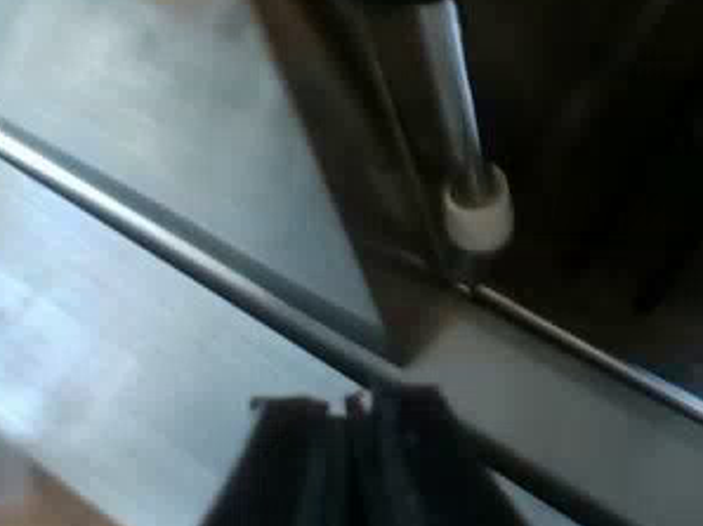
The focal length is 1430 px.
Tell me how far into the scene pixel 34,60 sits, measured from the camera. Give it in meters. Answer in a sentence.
Looking through the camera, pixel 34,60 is about 0.274 m away.
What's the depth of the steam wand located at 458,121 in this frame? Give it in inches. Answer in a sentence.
Seen from the camera, the steam wand located at 458,121 lies at a depth of 9.2 in.
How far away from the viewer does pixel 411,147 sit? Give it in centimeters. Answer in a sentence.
The camera is separated from pixel 411,147 by 24.6 cm.
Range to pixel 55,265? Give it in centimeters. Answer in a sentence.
Relative to the camera, pixel 55,265 sits at a depth of 31.3 cm.
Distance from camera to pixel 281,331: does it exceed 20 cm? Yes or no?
Yes
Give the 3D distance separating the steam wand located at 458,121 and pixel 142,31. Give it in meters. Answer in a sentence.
The steam wand located at 458,121 and pixel 142,31 are 0.053 m apart.
